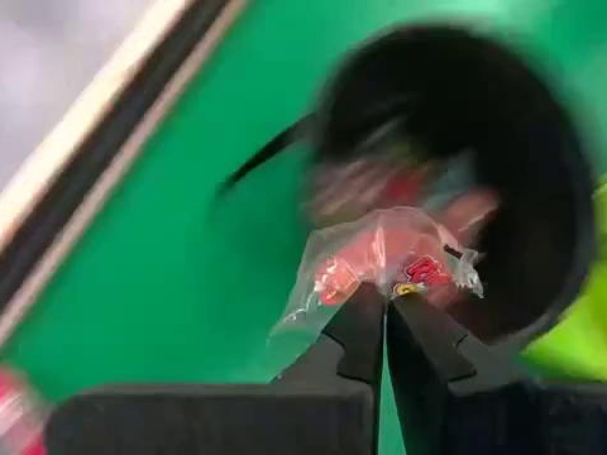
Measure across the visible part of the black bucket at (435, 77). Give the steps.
Physical size ≈ 17.2 cm
Opposite edges: (361, 47), (579, 289)
Size in the image = √((579 - 361)² + (289 - 47)²) = 326 px
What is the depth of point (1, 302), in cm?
25.9
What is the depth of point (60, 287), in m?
0.273
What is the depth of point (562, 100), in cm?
24.1
